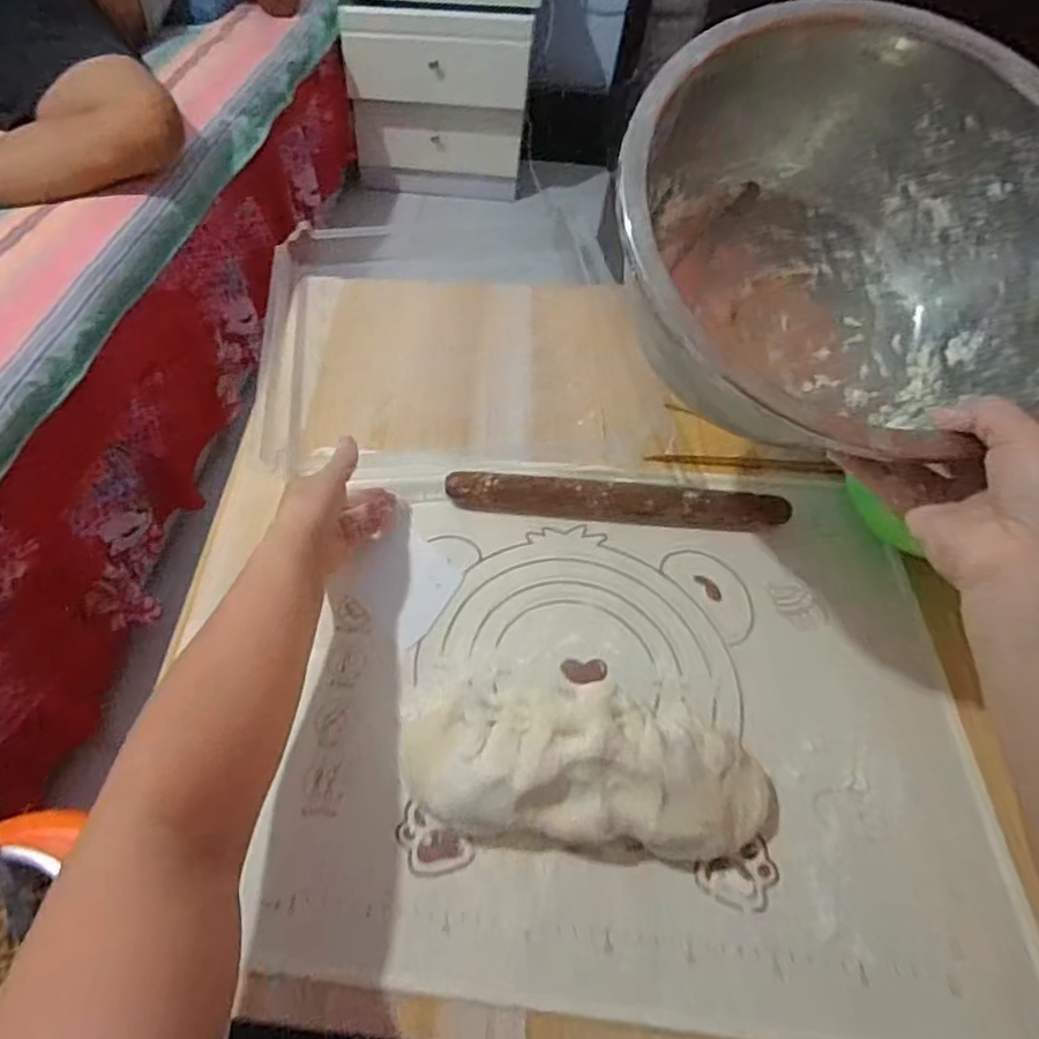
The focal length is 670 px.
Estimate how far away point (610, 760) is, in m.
0.402
